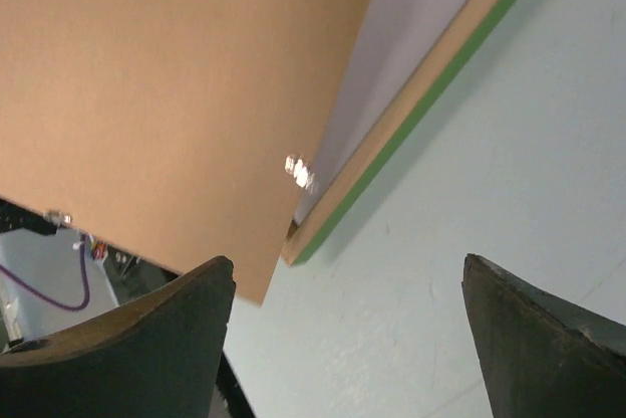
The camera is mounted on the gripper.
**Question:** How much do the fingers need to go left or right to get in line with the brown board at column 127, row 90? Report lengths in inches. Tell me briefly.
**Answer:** About 4.8 inches left.

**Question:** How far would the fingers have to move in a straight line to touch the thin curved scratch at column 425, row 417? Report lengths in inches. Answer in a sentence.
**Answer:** That's about 8.3 inches.

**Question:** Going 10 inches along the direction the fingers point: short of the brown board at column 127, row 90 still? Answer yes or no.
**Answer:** no

